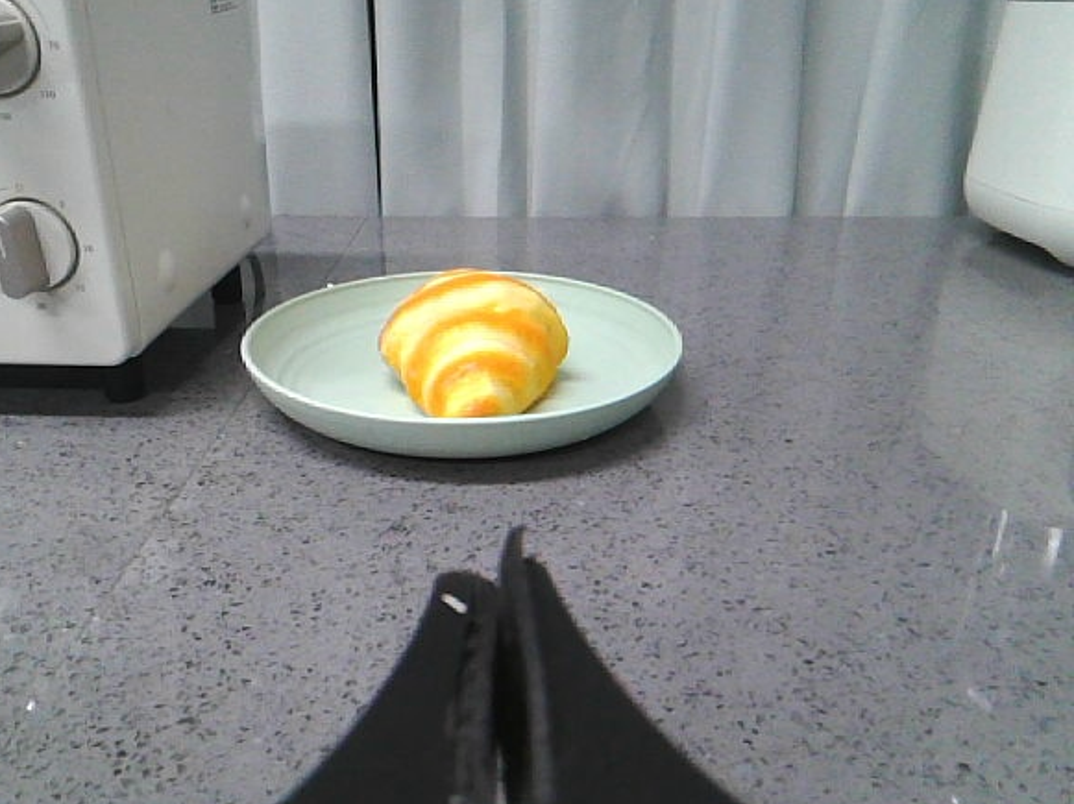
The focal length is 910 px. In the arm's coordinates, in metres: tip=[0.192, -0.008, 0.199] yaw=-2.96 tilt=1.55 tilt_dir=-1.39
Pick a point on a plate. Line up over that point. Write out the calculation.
Plate: pixel (317, 346)
Where the gripper would land: below the image
Offset right in the image ~ -0.085 m
Offset up in the image ~ 0.327 m
Image right, in the arm's axes = (cos(yaw), sin(yaw)) = (cos(-2.96), sin(-2.96)) = (-0.984, -0.181)
Image up, in the arm's axes = (-sin(yaw), cos(yaw)) = (0.181, -0.984)
Move = offset right * image right + offset up * image up = -0.085 * (-0.984, -0.181) + 0.327 * (0.181, -0.984) = (0.143, -0.306) m
New position = tip + move = (0.192, -0.008) + (0.143, -0.306) = (0.335, -0.314) m
Distance to move = sqrt(0.143**2 + (-0.306)**2) = 0.338 m
Lined up to begin with (within 0.02 m)? 0.338 >= 0.02, so no
